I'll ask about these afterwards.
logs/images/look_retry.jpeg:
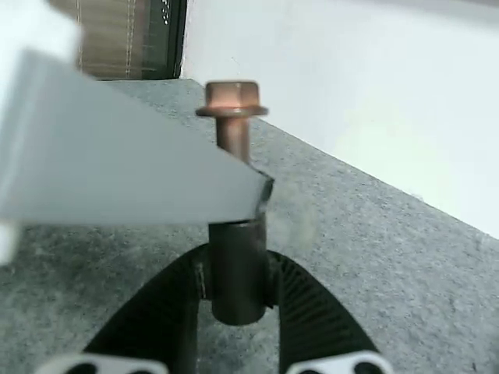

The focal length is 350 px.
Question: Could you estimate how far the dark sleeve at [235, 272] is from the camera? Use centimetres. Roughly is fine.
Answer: 11

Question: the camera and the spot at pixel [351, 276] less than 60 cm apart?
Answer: Yes.

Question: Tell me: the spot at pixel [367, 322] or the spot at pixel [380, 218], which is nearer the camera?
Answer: spot at pixel [367, 322]

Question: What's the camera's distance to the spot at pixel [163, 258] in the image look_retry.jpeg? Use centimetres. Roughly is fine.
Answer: 28

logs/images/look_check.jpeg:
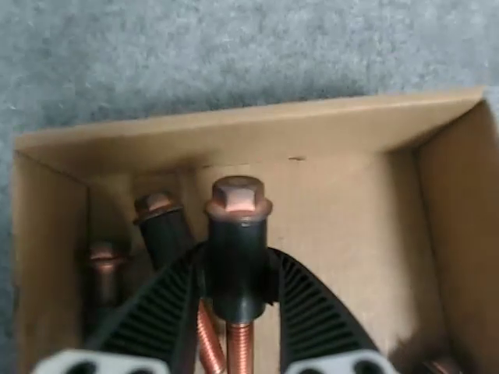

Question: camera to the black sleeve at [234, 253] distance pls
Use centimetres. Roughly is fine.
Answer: 11

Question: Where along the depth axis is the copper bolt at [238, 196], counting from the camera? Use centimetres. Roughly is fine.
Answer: 11

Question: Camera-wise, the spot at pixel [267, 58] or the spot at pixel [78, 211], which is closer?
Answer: spot at pixel [78, 211]

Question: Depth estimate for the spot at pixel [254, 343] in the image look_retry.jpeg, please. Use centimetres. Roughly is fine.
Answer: 23

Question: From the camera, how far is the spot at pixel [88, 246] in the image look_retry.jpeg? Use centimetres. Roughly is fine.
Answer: 27

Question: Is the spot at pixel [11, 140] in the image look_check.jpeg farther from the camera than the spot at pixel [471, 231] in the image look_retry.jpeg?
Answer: No.

